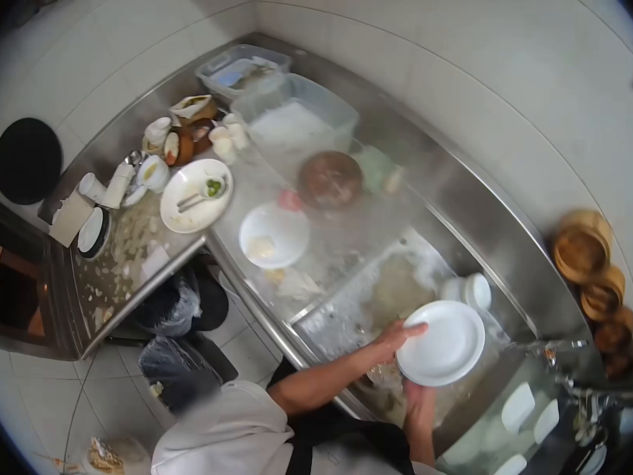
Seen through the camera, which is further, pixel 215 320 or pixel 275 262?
pixel 215 320

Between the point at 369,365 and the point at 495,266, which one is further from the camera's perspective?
the point at 495,266

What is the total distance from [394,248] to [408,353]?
0.39 meters

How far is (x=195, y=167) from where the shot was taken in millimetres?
732

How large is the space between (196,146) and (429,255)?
34.80 inches

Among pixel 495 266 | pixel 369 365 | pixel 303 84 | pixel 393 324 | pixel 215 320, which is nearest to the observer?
pixel 369 365

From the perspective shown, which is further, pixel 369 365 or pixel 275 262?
pixel 275 262

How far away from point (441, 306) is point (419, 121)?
0.44 meters

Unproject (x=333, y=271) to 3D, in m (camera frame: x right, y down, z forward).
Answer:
(0.044, 0.086, 0.616)

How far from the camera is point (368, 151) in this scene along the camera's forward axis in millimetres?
699

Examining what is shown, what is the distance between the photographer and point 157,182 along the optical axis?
2.280 ft

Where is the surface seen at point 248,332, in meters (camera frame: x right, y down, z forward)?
(-0.379, 0.526, 1.243)

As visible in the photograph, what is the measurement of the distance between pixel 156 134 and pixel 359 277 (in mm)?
908

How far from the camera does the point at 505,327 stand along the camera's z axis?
0.65 meters

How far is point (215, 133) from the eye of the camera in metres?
0.73

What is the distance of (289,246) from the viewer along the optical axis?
24.97 inches

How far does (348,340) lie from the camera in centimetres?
68.1

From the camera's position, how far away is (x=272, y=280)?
610mm

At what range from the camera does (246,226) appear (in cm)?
66.4

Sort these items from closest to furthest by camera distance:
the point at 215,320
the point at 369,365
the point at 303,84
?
1. the point at 369,365
2. the point at 303,84
3. the point at 215,320

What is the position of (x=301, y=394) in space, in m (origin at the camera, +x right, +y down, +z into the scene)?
(-0.029, 0.280, 0.370)

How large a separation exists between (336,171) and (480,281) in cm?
50.7

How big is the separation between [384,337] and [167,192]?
0.75 metres
